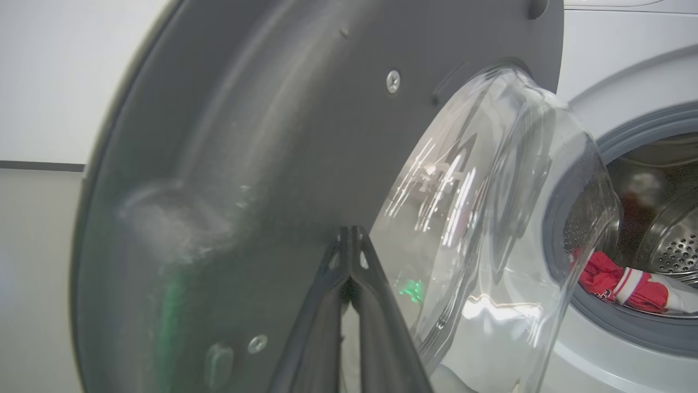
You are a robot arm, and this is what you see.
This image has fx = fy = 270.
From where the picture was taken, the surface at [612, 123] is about 32.6 centimetres away.
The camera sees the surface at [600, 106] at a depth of 33.0 centimetres.
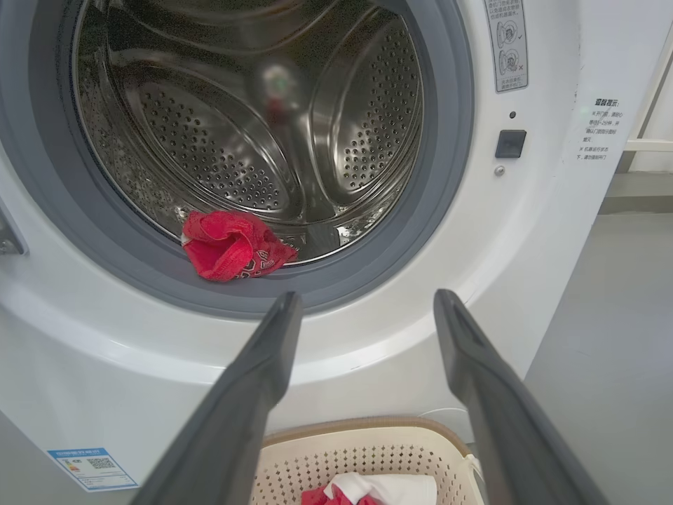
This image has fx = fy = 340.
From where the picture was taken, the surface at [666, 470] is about 45.0 centimetres away.
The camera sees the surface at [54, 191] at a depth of 26.6 centimetres.
